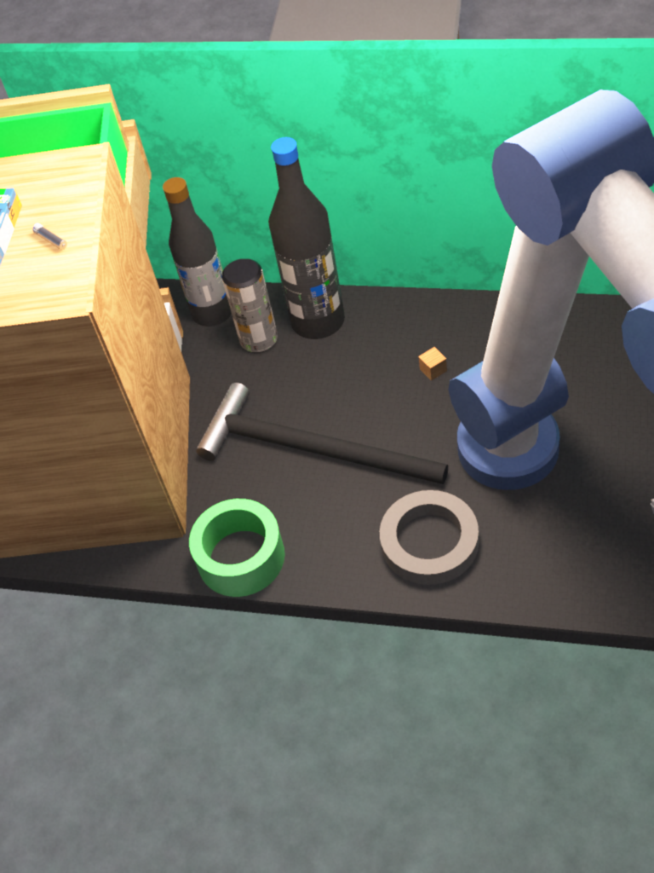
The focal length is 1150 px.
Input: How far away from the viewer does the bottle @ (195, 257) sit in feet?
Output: 5
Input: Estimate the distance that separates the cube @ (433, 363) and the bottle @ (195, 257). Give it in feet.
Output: 1
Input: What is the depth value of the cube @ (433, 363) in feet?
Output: 5
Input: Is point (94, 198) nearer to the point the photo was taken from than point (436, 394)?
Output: yes
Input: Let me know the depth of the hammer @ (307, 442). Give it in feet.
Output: 5
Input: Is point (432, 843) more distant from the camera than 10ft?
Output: no
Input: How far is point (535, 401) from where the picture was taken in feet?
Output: 4
